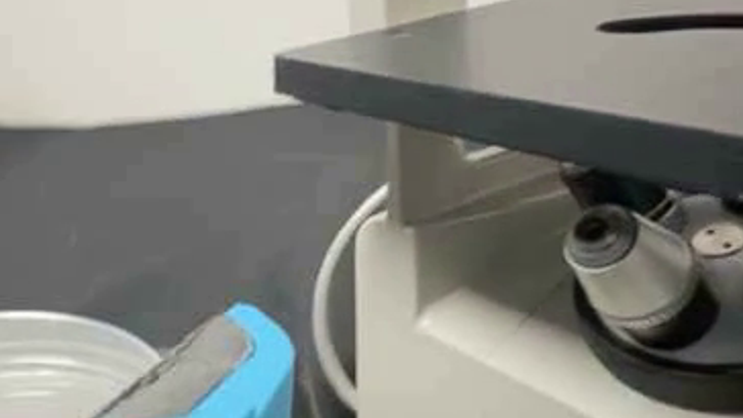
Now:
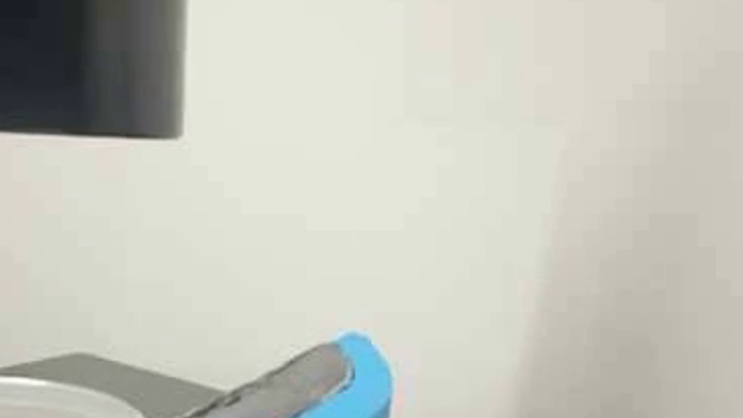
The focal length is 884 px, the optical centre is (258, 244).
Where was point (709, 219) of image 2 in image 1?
out of view
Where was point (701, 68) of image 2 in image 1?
out of view
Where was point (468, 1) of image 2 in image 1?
out of view
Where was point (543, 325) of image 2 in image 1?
out of view
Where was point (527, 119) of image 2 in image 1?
out of view
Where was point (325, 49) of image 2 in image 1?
out of view
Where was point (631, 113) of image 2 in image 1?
out of view
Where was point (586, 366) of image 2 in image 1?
out of view
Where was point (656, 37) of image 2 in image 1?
out of view
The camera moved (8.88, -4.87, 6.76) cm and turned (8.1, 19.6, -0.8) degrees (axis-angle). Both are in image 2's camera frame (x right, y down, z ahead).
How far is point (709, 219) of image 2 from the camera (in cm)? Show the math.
In image 1: out of view, so can't triangulate
Estimated depth: about 24.8 cm
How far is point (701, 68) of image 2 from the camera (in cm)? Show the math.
In image 1: out of view, so can't triangulate
Estimated depth: about 24.2 cm
